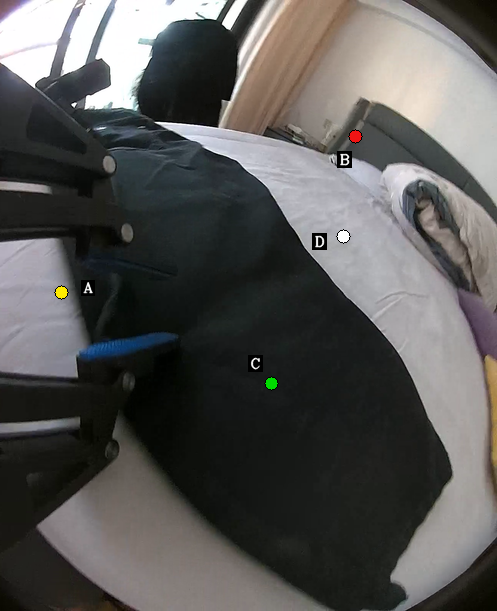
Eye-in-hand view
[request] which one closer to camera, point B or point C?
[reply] point C
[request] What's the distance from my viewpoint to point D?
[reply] The camera is 34.8 centimeters from point D.
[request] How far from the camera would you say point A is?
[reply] About 13.4 centimeters from the camera.
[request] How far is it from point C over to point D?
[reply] Somewhere around 30.9 centimeters.
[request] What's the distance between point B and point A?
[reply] That's roughly 194.8 centimeters.
